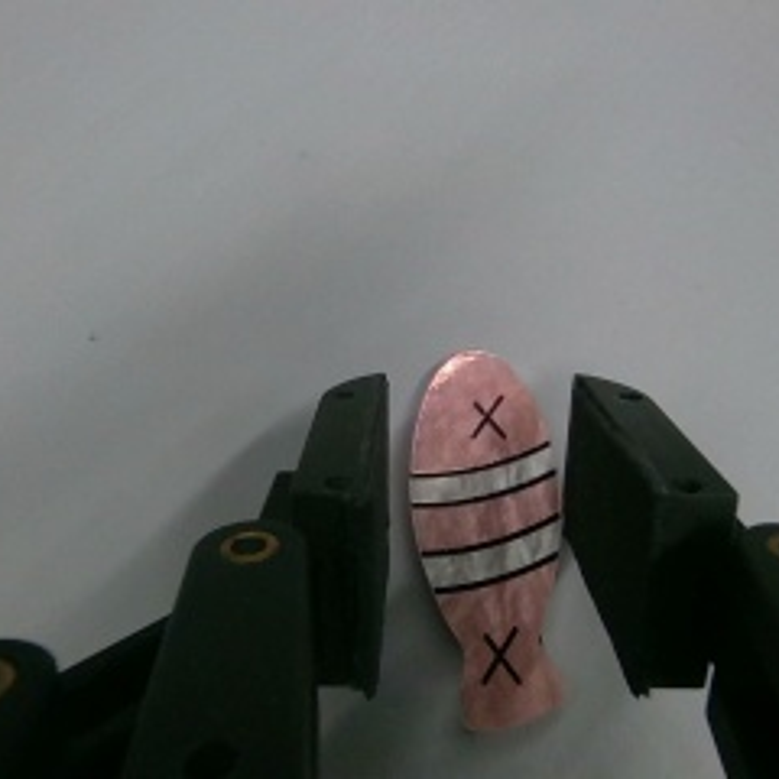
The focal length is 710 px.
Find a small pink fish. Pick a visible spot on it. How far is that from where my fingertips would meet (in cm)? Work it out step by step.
Where the fingertips would meet: pixel (479, 436), depth ≈ 11.4 cm
Small pink fish: pixel (482, 469), depth ≈ 9.7 cm
Ahead = object depth − fingertip depth = 9.7 − 11.4 = -1.7 cm
Right of the fingertips ≈ -0.1 cm
Down from the fingertips ≈ 0.3 cm
Distance = √(ahead² + right² + down²) = √((-1.7)² + (-0.1)² + 0.3²) = 1.7 cm
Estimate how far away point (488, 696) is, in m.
0.10
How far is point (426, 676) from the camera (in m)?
0.10
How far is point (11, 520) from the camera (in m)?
0.11
